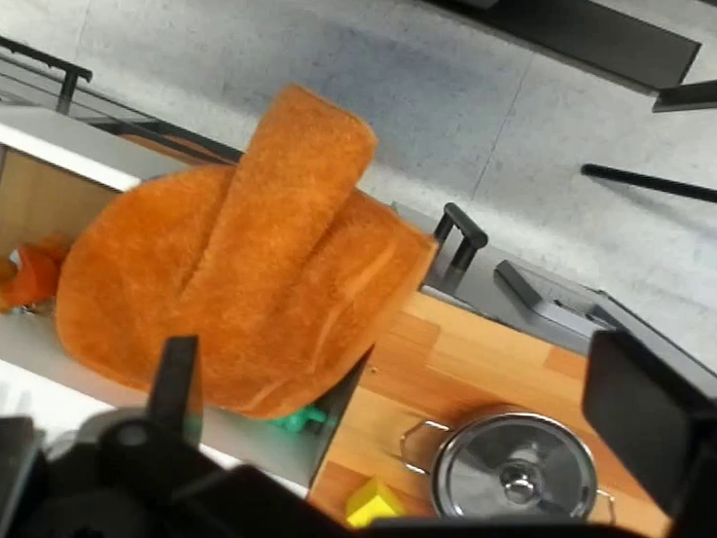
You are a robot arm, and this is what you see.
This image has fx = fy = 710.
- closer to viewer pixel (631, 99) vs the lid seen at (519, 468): the lid seen at (519, 468)
